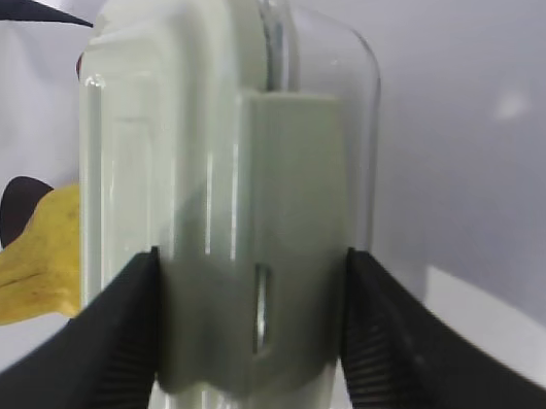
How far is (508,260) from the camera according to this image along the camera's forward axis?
13.3 centimetres

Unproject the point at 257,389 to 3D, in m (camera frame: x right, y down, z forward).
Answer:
(-0.003, 0.036, 0.101)

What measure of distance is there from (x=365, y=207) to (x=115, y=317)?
0.319 feet

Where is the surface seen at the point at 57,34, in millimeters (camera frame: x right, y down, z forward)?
(-131, -103, 299)

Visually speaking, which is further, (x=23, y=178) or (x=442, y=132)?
(x=23, y=178)

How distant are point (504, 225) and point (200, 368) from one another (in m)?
0.084

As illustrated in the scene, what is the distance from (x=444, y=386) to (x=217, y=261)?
46 millimetres

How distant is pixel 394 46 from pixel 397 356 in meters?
0.103

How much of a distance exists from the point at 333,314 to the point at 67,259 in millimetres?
166

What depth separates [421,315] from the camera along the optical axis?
0.089m

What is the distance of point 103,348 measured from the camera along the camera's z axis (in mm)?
77

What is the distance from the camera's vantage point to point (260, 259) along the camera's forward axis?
9.6 cm

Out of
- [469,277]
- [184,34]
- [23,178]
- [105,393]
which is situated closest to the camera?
[105,393]

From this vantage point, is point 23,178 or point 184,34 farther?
point 23,178

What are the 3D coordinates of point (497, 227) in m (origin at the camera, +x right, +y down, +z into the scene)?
(0.058, 0.006, 0.134)

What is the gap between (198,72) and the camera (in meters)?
0.098

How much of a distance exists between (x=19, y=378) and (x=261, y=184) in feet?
0.160

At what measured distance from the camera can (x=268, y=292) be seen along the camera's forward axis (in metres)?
0.099

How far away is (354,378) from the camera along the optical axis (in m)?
0.106

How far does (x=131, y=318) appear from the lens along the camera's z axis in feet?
0.289

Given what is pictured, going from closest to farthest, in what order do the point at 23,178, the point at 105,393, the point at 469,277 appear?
1. the point at 105,393
2. the point at 469,277
3. the point at 23,178

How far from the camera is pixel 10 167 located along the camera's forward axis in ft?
0.962
